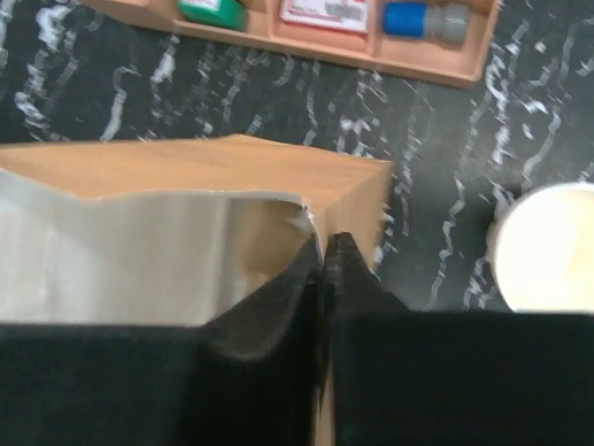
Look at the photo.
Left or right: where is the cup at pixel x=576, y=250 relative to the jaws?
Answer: Right.
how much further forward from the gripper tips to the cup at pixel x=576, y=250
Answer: 64 mm.
